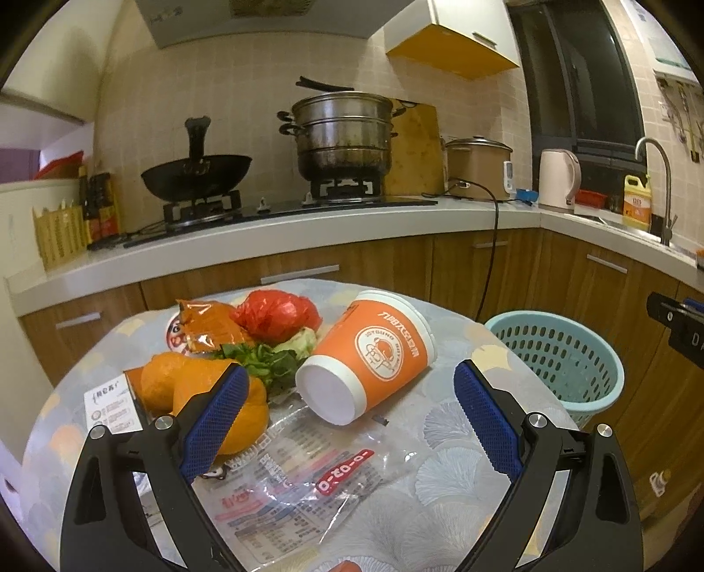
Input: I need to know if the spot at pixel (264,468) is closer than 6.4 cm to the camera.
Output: No.
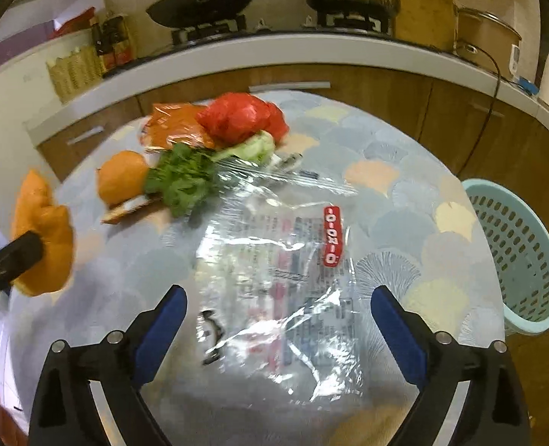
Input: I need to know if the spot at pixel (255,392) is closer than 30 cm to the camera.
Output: Yes.
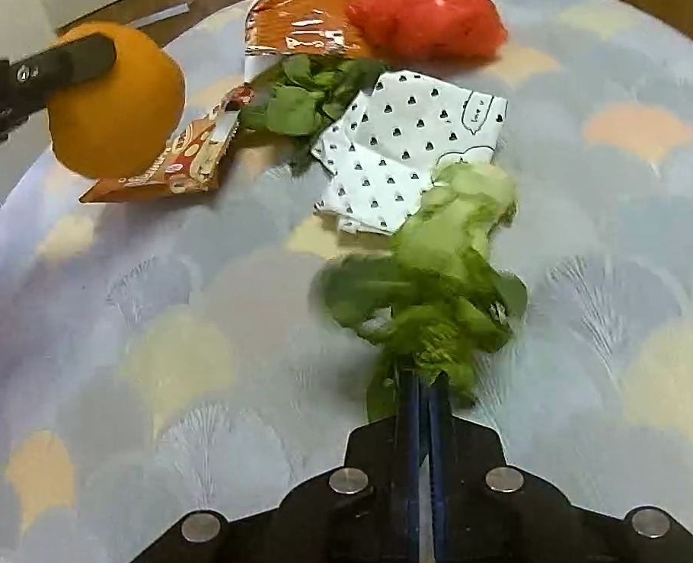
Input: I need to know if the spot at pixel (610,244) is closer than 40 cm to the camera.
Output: Yes.
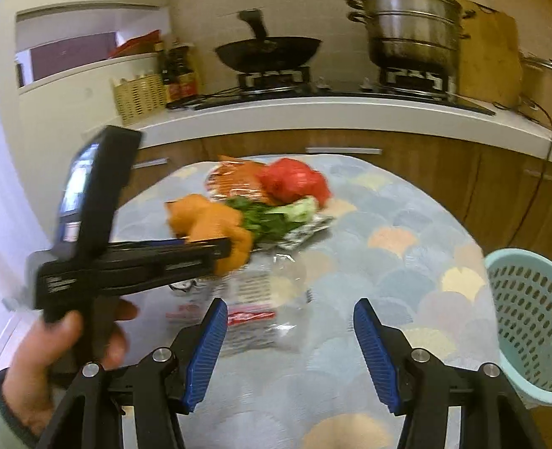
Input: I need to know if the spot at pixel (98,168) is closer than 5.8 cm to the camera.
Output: No.
